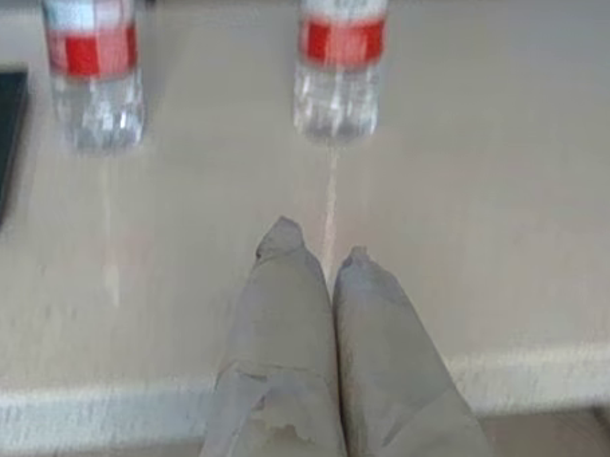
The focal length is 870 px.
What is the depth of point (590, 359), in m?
0.463
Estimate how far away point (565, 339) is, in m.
0.466
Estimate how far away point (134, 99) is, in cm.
62.3
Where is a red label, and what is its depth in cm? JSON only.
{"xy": [342, 47], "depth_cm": 60.0}
